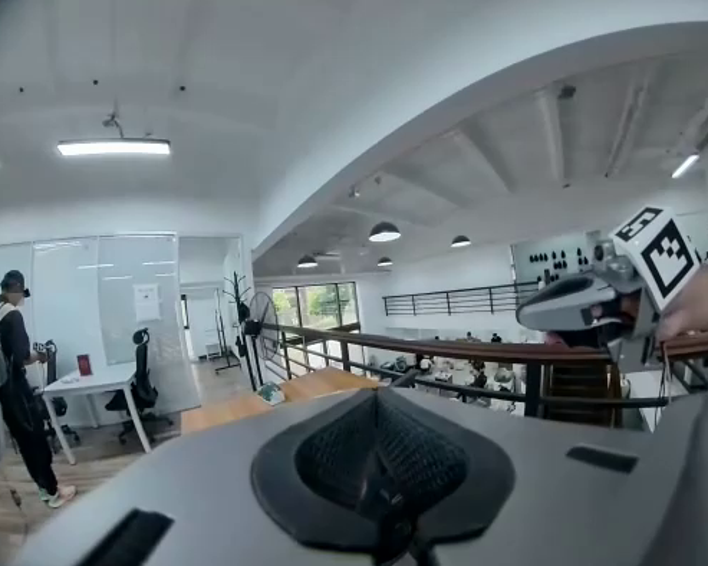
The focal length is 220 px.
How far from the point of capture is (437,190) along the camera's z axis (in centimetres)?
465.9

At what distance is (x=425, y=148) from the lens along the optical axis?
10.673 ft

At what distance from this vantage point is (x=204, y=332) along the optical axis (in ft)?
14.582

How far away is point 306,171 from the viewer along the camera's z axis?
1860 mm

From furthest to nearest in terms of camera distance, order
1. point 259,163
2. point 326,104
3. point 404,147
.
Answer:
point 259,163, point 326,104, point 404,147

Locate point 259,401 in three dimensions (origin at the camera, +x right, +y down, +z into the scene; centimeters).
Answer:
(-52.5, 63.8, 105.1)

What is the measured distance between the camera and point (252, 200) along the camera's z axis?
10.561 feet

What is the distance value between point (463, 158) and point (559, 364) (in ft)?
13.853

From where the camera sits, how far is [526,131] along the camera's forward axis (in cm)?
256.7

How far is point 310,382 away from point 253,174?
11.205 ft

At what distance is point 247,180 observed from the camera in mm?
3182

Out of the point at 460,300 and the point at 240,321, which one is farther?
the point at 460,300

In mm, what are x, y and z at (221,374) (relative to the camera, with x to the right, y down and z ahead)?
(-2634, 1773, 3788)

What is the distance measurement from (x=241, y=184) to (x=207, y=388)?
335.6 cm

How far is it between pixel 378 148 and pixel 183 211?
9.395ft

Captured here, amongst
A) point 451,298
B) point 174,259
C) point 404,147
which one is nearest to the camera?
point 404,147

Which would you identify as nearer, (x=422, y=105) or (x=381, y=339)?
(x=422, y=105)

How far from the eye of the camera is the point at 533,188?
420.3cm

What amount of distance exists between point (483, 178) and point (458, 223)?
1758mm

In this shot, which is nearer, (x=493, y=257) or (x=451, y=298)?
(x=493, y=257)

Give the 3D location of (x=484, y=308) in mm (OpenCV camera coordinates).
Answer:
(3994, 766, 5913)

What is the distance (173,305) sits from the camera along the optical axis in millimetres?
2500

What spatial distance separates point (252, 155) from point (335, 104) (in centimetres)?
220.6
